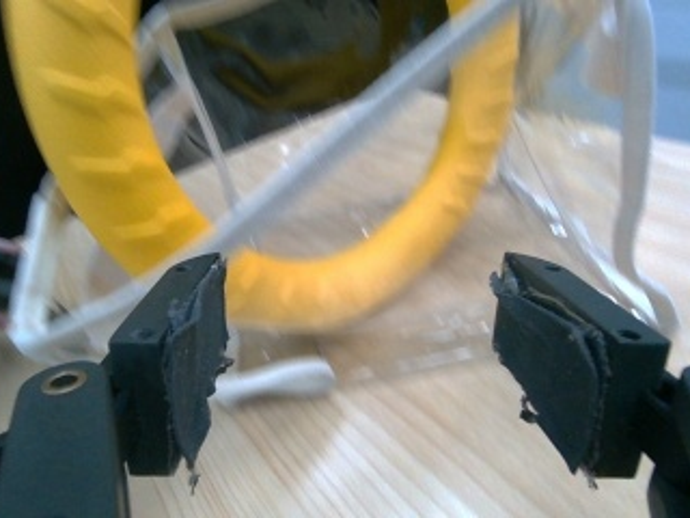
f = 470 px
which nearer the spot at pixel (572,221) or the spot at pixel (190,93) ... spot at pixel (190,93)
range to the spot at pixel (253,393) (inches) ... 9.7
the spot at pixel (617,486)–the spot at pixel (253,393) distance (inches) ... 6.7
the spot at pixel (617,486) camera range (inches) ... 7.7
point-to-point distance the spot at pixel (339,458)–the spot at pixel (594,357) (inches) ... 6.7
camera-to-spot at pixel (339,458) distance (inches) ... 8.7
